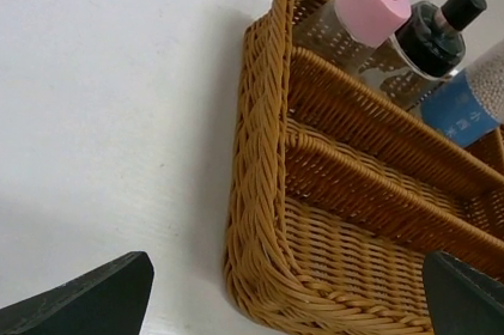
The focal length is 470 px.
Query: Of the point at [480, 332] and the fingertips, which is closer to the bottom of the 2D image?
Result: The point at [480, 332].
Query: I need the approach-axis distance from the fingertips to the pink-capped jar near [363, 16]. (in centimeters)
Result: Around 23.0cm.
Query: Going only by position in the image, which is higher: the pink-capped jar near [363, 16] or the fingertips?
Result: The pink-capped jar near [363, 16].
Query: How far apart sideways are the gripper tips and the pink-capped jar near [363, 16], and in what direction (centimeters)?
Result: 4.9cm to the right.
